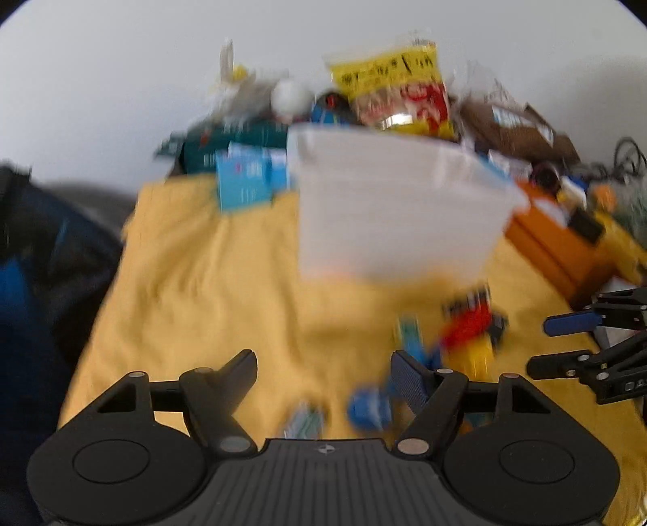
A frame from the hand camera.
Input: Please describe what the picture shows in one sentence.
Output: A black gripper reaches toward a surface covered with a yellow cloth, on which a translucent white bin, several small colourful items and a pile of assorted packages are placed against a pale wall.
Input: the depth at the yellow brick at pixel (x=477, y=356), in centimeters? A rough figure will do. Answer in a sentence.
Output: Measured from the camera, the yellow brick at pixel (x=477, y=356) is 25 centimetres away.
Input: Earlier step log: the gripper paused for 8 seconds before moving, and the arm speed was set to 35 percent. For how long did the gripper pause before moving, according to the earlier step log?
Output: The gripper paused for 8 seconds.
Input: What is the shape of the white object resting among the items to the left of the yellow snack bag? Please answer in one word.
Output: Round
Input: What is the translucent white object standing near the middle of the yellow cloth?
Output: A plastic bin
